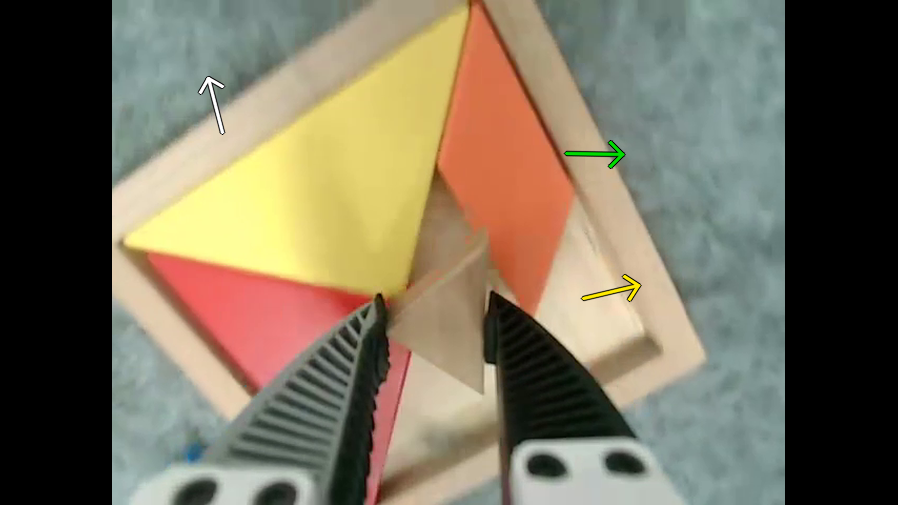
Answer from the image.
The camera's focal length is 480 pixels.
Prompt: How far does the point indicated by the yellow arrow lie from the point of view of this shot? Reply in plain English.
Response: The point indicated by the yellow arrow lies at roughly 12.5 cm from the camera.

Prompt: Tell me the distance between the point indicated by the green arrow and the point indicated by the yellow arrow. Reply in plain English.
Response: The real-world distance between the point indicated by the green arrow and the point indicated by the yellow arrow is approximately 3.4 cm.

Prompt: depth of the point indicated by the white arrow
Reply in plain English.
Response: The camera depth at the point indicated by the white arrow is 11.1 cm.

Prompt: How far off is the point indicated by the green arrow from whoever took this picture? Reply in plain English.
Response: The range from the camera to the point indicated by the green arrow is 11.7 cm.

